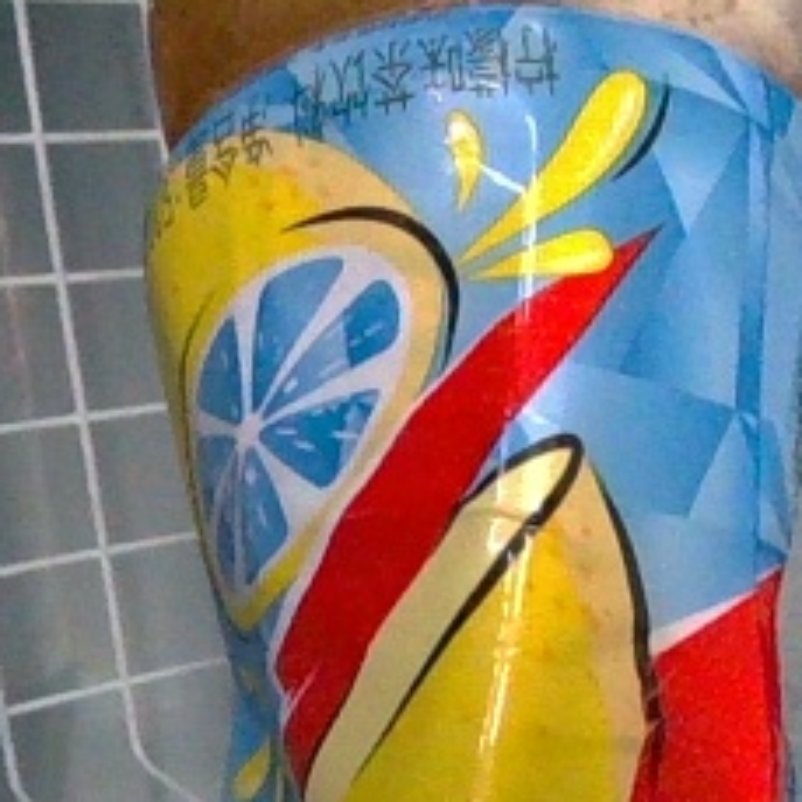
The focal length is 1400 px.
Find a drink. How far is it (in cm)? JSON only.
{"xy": [499, 222], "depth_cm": 8.4}
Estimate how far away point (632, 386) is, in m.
0.082
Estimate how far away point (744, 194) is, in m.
0.087
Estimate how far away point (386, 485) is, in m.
0.083
